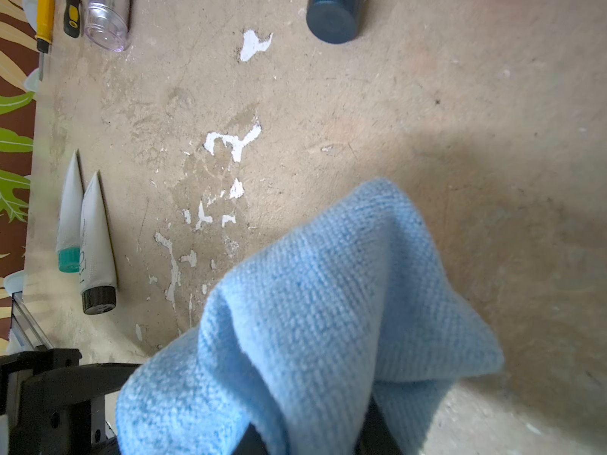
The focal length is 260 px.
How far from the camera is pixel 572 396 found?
92 millimetres

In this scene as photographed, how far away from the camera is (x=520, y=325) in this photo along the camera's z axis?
0.330 feet

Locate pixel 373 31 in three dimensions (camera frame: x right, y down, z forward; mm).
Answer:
(38, -99, 136)

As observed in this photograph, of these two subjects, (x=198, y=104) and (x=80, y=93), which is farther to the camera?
(x=80, y=93)

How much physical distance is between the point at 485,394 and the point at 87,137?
48.4 cm

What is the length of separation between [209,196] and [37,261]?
492mm

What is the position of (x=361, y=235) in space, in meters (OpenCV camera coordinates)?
(0.017, 0.002, 0.076)

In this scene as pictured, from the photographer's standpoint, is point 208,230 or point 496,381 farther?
point 208,230

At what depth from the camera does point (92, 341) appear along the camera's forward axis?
0.339 metres

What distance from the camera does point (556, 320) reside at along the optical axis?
95 millimetres

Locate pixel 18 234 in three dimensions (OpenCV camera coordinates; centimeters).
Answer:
(-58.3, 1.4, 54.7)

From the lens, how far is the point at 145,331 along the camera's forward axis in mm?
266

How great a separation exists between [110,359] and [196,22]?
0.348m

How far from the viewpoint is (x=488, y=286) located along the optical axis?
0.351ft

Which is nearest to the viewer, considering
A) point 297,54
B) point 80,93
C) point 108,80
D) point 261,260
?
point 261,260

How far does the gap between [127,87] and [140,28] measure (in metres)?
0.058

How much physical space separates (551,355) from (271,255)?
114 mm

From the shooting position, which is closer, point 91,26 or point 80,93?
point 91,26

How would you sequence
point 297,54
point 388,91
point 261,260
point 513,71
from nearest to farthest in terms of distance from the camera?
point 261,260, point 513,71, point 388,91, point 297,54

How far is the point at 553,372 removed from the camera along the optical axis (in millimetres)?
95

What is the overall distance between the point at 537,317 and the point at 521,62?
97 millimetres

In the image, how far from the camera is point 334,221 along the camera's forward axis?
0.078 m

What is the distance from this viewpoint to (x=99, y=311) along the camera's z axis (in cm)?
28.3
